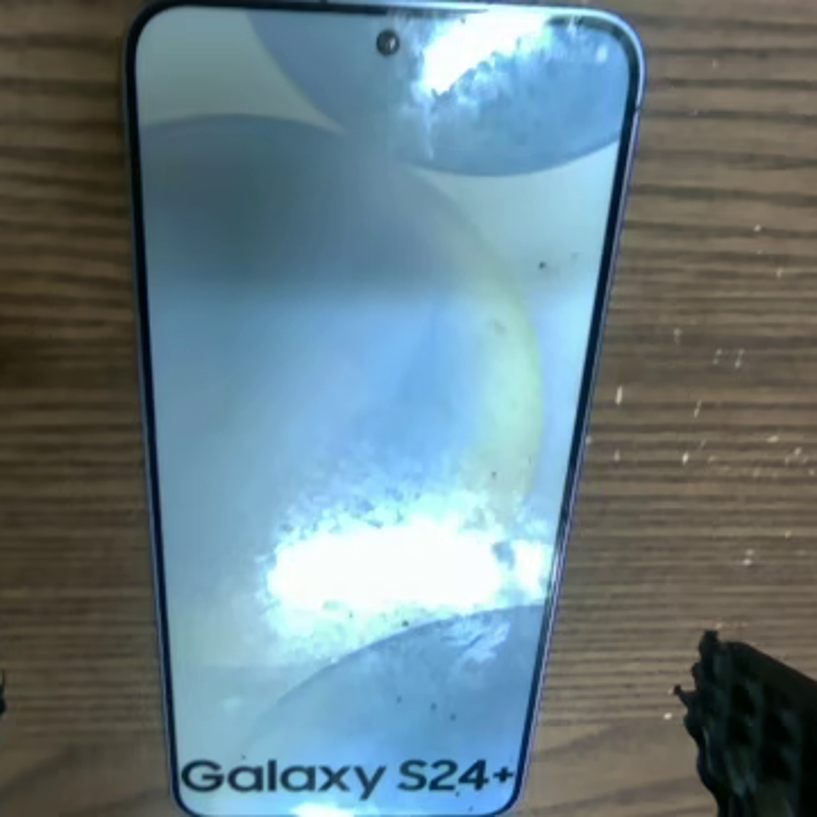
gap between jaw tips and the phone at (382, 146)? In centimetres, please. 7.4
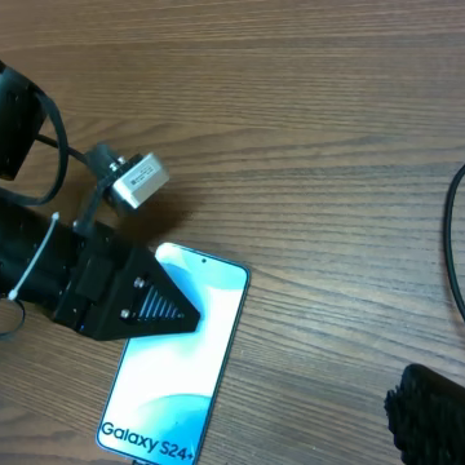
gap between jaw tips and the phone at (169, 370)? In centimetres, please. 23.8
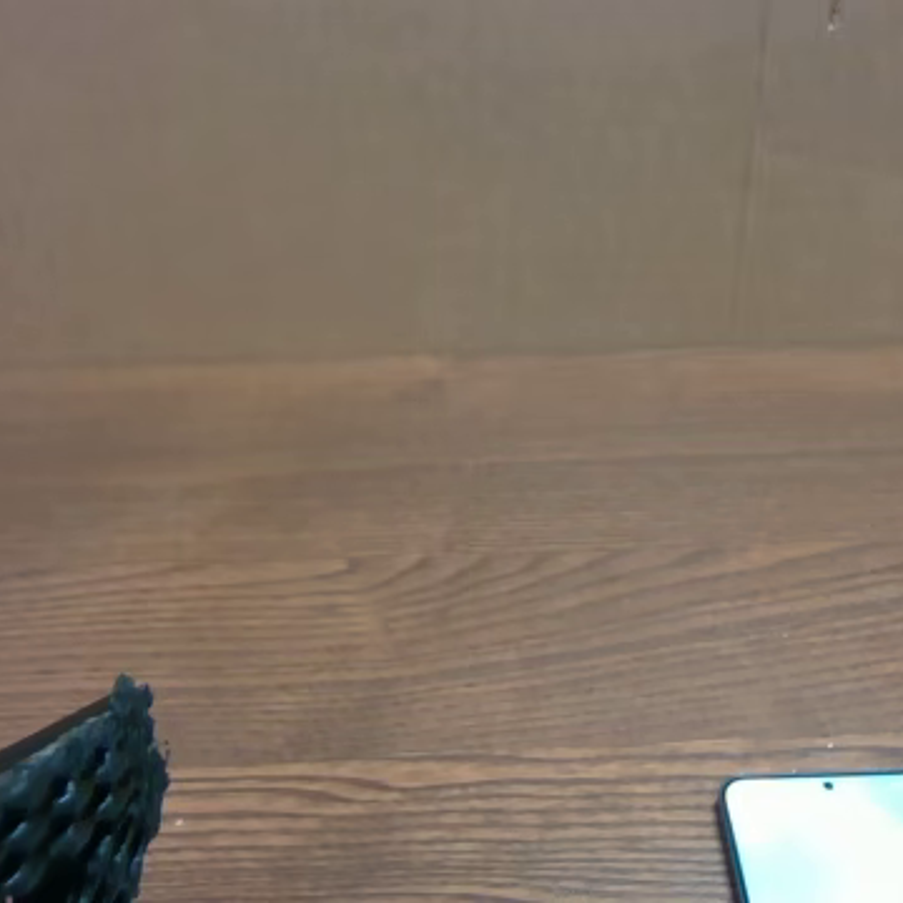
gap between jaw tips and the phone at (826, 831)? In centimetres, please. 21.5
